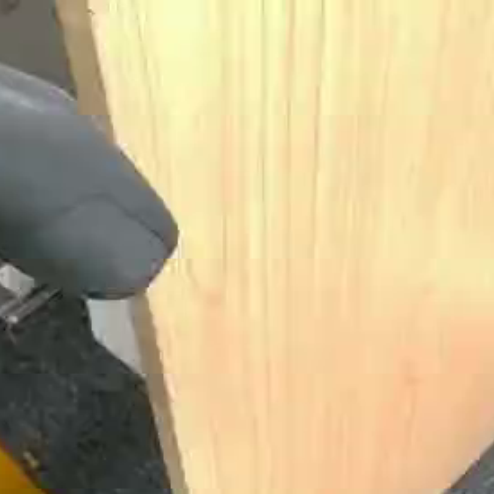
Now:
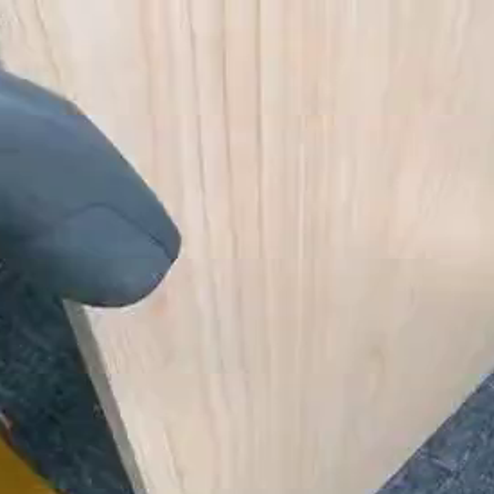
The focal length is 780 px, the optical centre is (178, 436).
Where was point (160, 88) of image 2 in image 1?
[233, 89]
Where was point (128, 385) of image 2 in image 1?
[182, 385]
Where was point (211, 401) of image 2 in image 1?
[256, 413]
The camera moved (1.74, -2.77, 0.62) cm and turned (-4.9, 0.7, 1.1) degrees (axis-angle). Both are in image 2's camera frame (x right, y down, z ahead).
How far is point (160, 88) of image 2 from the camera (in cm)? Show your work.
Match in image 1: (233, 89)
Lens distortion: small
Without the rotation = (233, 89) rotated by (4.9, -0.7, -1.1) degrees = (218, 5)
Shift in y = 5 - 88 = -83 px
Pixels from centre = 5 - 436 = -431 px
Depth = (focal length × move down - pixels from centre × move ahead) / shift = (780 × (-2.77) - (-431) × 0.62) / (-83) = (-2160.6 - (-267.22)) / (-83) = -1893.38 / (-83) = 22.8 cm
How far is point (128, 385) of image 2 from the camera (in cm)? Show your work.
Match in image 1: (182, 385)
Lens distortion: small
Without the rotation = (182, 385) rotated by (4.9, -0.7, -1.1) degrees = (171, 317)
Shift in y = 317 - 385 = -68 px
Pixels from centre = 317 - 436 = -119 px
Depth = (focal length × move down - pixels from centre × move ahead) / shift = (780 × (-2.77) - (-119) × 0.62) / (-68) = (-2160.6 - (-73.78)) / (-68) = -2086.82 / (-68) = 30.7 cm
